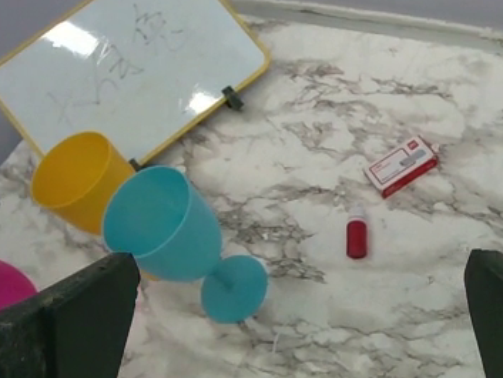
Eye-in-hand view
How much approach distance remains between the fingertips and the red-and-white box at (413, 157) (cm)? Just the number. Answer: 31.6
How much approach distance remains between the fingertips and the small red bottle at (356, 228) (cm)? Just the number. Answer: 24.5
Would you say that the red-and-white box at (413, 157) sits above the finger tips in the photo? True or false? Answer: true
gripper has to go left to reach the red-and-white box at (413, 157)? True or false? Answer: false
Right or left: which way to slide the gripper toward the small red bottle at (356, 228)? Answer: right
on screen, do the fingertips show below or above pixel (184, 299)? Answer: above
